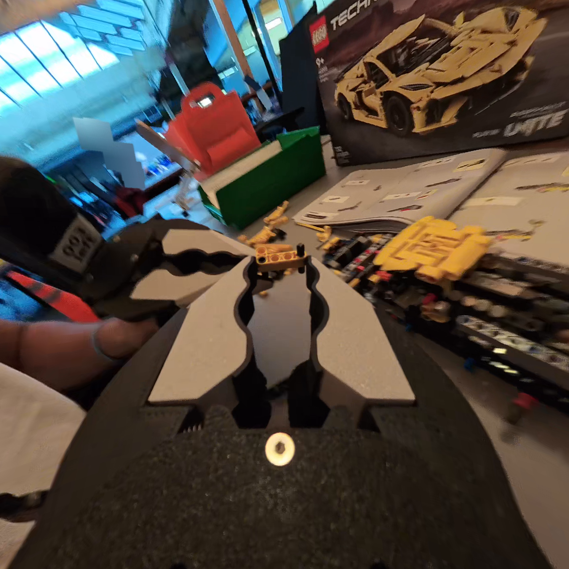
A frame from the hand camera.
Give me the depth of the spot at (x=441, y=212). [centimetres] Roughly 27.7 cm.
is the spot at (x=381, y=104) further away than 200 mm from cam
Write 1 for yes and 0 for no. 1
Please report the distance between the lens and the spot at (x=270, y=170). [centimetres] Roughly 51.5 cm.
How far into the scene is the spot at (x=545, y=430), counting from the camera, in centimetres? Roughly 13.3 cm.
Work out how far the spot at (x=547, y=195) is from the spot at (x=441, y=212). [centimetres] Roughly 9.3 cm.
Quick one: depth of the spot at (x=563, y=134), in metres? Roughly 0.305 m.
